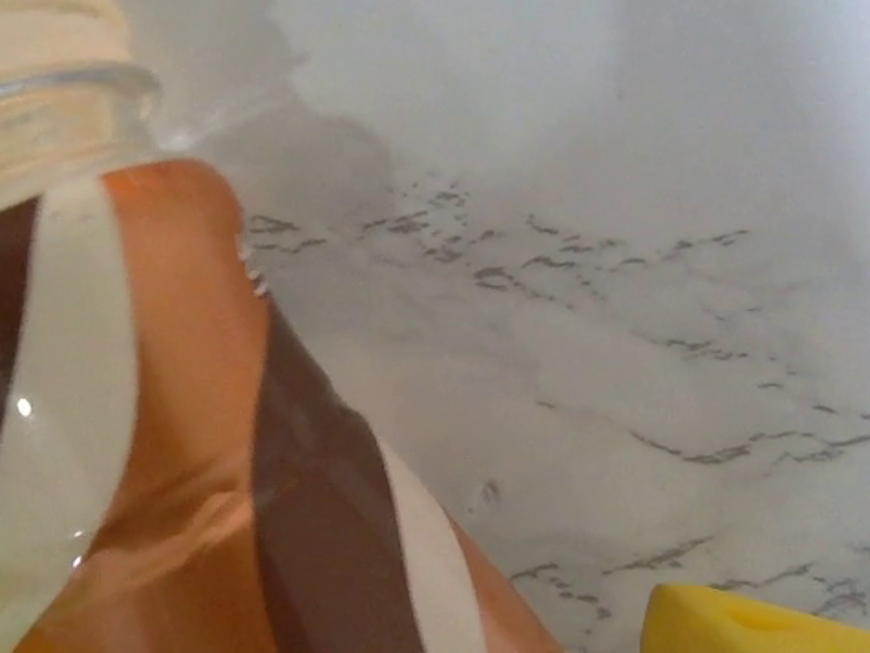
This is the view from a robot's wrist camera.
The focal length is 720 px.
- the brown-labelled bottle at pixel 198,502 offset left or right: Left 1.3 cm.
- the brown-labelled bottle at pixel 198,502 up/down from approach axis (gripper frame): Up 3.6 cm.
